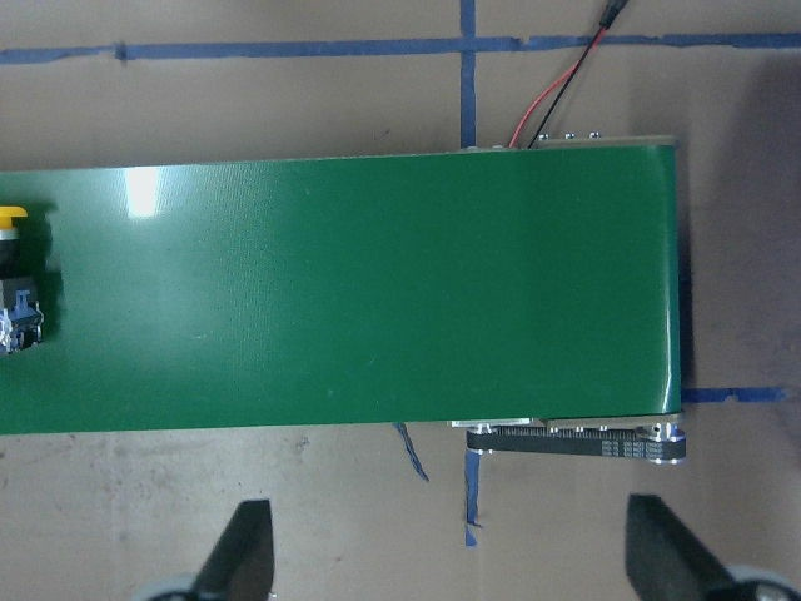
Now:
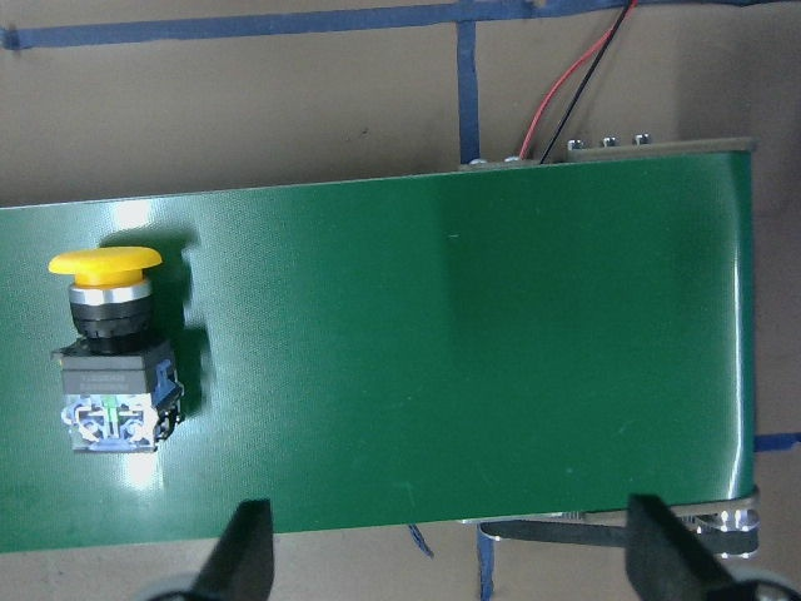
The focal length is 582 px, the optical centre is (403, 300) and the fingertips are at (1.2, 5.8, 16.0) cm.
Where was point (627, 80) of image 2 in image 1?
[591, 98]
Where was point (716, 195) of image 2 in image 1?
[648, 178]
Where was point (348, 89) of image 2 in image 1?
[376, 99]
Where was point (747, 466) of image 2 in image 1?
[676, 388]
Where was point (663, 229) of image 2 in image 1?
[607, 202]
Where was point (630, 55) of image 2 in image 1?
[593, 80]
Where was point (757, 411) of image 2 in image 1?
[696, 367]
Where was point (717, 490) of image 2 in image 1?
[651, 406]
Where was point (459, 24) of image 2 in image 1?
[463, 53]
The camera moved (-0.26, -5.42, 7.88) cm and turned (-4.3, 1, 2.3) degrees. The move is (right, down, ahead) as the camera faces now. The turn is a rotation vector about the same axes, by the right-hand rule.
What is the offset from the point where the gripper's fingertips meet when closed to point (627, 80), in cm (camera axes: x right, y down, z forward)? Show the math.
Match in image 1: (591, 98)
Lens distortion: small
With the camera's turn undone = (591, 98) rotated by (4.3, -1, -2.3) degrees = (576, 41)
Disparity in x = 576 - 627 = -51 px
Pixels from centre = 576 - 403 = 173 px
Depth = (focal length * move right - pixels from centre * move ahead) / disparity = (582 * (-0.26) - 173 * 7.88) / (-51) = (-151.32 - 1363.24) / (-51) = -1514.56 / (-51) = 29.7 cm
Right of the camera = (x - centre x) * depth / focal length = (627 - 403) * 29.7 / 582 = 11.4 cm
Down from the camera = (y - centre y) * depth / focal length = (80 - 300) * 29.7 / 582 = -11.2 cm
From the fingertips = (right, down, depth) - fingertips = (11.4, -11.2, 29.7) - (1.2, 5.8, 16.0) = (10.2, -17.0, 13.7) cm
Between the fingers? no
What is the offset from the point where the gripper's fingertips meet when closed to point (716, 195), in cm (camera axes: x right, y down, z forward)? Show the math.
Match in image 1: (648, 178)
Lens distortion: small
With the camera's turn undone = (648, 178) rotated by (4.3, -1, -2.3) degrees = (635, 123)
Disparity in x = 635 - 716 = -81 px
Pixels from centre = 635 - 403 = 232 px
Depth = (focal length * move right - pixels from centre * move ahead) / disparity = (582 * (-0.26) - 232 * 7.88) / (-81) = (-151.32 - 1828.16) / (-81) = -1979.48 / (-81) = 24.4 cm
Right of the camera = (x - centre x) * depth / focal length = (716 - 403) * 24.4 / 582 = 13.1 cm
Down from the camera = (y - centre y) * depth / focal length = (195 - 300) * 24.4 / 582 = -4.4 cm
From the fingertips = (right, down, depth) - fingertips = (13.1, -4.4, 24.4) - (1.2, 5.8, 16.0) = (11.9, -10.2, 8.4) cm
Between the fingers? no
